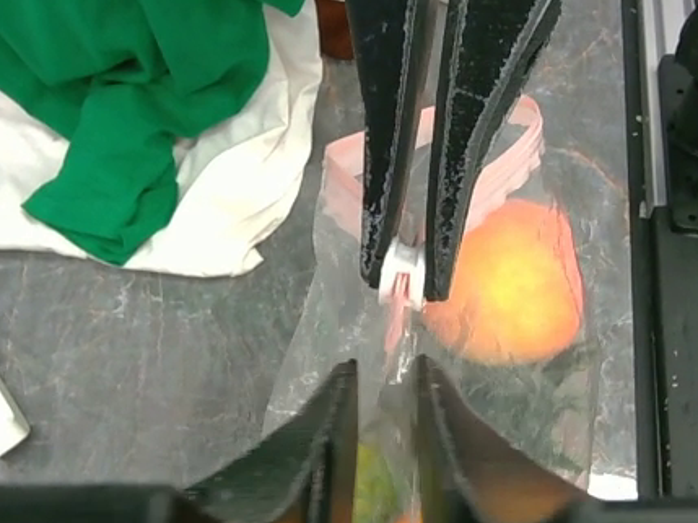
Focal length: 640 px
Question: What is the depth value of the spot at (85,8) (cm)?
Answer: It's roughly 46.3 cm from the lens.

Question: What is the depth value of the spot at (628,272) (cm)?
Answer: It's roughly 48.6 cm from the lens.

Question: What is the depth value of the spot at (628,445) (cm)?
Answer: It's roughly 41.7 cm from the lens.

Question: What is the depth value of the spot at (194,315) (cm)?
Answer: It's roughly 51.3 cm from the lens.

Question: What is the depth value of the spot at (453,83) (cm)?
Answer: It's roughly 11.3 cm from the lens.

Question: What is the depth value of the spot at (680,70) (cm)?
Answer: It's roughly 57.6 cm from the lens.

